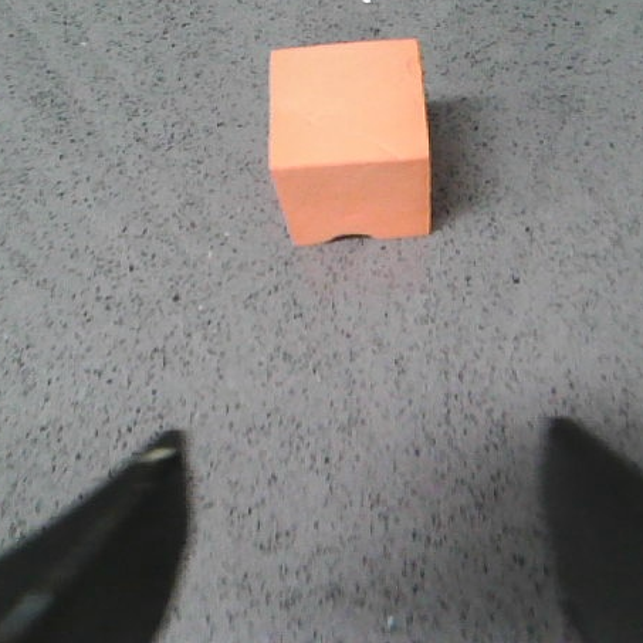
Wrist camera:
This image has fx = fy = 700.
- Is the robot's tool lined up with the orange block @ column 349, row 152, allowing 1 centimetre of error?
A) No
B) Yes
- A)
